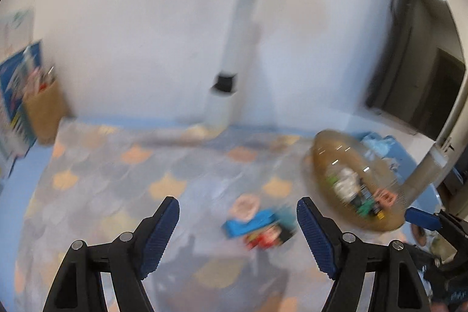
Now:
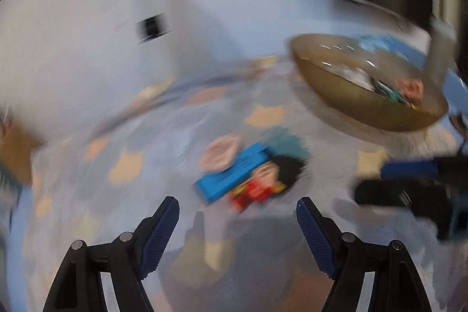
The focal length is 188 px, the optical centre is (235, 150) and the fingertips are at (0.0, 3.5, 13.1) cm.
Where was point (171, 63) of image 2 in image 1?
[227, 118]
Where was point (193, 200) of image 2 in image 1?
[218, 234]
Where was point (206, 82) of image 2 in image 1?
[245, 143]
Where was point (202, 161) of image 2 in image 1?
[234, 211]
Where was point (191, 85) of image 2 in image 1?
[233, 140]
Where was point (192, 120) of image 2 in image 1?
[229, 173]
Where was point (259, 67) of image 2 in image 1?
[284, 143]
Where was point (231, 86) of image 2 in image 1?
[260, 153]
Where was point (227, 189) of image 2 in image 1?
[244, 233]
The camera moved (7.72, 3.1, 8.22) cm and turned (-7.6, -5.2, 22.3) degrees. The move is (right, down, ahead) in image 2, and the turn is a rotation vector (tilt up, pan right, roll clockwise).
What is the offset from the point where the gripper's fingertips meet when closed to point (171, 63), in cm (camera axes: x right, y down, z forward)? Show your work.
Same point in image 1: (227, 118)
Lens distortion: too large to triangulate
Estimated depth ~ 24.0 cm
Right of the camera ~ -9.3 cm
Down from the camera ~ -12.5 cm
Offset = (right, down, depth) - fingertips = (-9.3, -12.5, 24.0) - (0.0, 3.5, 13.1) = (-9.3, -16.0, 10.9) cm
Is that point where the fingertips would close? no
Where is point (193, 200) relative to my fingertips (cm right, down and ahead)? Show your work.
Same point in image 1: (218, 234)
Lens distortion: small
With the camera's turn undone = (218, 234) rotated by (7.6, 5.2, -22.3) degrees = (262, 203)
Shift in x = 262 - 193 = 69 px
Pixels from centre = 262 - 235 = 27 px
Depth = (focal length * move right - pixels from centre * move ahead) / shift = (188 * 7.72 - 27 * 8.22) / 69 = (1451.36 - 221.94) / 69 = 1229.42 / 69 = 17.8 cm
Right of the camera ~ -4.2 cm
Down from the camera ~ 5.0 cm
Offset = (right, down, depth) - fingertips = (-4.2, 5.0, 17.8) - (0.0, 3.5, 13.1) = (-4.2, 1.5, 4.7) cm
Is that point where the fingertips would close? no
